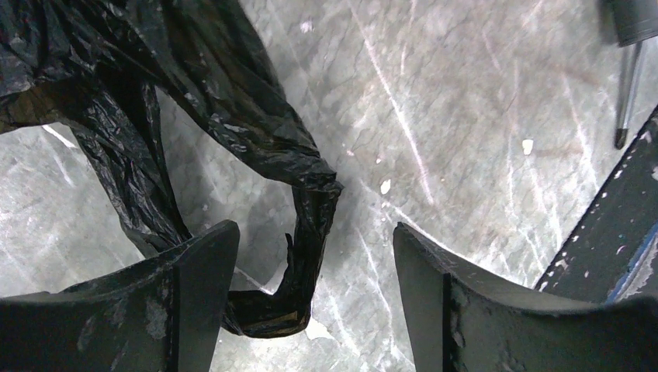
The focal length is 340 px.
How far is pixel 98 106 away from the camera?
127 mm

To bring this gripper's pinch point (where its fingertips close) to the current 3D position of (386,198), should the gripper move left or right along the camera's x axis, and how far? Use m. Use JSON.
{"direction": "right", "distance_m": 0.039}

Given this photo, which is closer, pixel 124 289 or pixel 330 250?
pixel 124 289

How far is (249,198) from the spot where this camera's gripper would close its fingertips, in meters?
0.040

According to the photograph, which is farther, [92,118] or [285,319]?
[285,319]

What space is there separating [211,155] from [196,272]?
0.242ft

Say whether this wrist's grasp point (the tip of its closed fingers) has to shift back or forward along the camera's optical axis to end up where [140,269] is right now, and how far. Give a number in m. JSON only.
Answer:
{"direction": "back", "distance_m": 0.060}

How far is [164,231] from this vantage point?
143 mm

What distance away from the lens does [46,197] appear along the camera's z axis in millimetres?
142

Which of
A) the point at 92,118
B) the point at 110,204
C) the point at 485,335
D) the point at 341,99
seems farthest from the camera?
the point at 341,99

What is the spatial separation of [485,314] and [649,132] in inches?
11.65

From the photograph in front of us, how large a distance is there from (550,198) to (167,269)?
24.1 cm

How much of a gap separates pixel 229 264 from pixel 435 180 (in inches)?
5.02

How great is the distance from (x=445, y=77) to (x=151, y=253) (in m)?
0.182

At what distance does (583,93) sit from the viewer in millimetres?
231

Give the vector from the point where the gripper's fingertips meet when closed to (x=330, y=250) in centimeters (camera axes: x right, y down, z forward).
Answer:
(0.8, 1.7, 3.4)

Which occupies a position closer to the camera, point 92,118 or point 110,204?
point 92,118

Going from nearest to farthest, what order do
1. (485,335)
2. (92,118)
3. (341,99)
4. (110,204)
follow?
(485,335) < (92,118) < (110,204) < (341,99)

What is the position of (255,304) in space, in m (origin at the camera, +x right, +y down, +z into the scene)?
(-0.035, 0.056, 0.159)

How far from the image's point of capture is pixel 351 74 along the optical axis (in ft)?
0.591

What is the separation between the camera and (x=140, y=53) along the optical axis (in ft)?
0.407

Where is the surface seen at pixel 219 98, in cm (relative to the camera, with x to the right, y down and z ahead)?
(-4.2, -3.5, 12.9)

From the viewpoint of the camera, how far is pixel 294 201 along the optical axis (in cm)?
16.2

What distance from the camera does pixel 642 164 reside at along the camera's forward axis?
0.253 m

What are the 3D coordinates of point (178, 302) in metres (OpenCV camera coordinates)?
(-0.040, 0.031, 0.090)

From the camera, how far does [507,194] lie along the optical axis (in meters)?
0.217

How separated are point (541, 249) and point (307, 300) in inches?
6.74
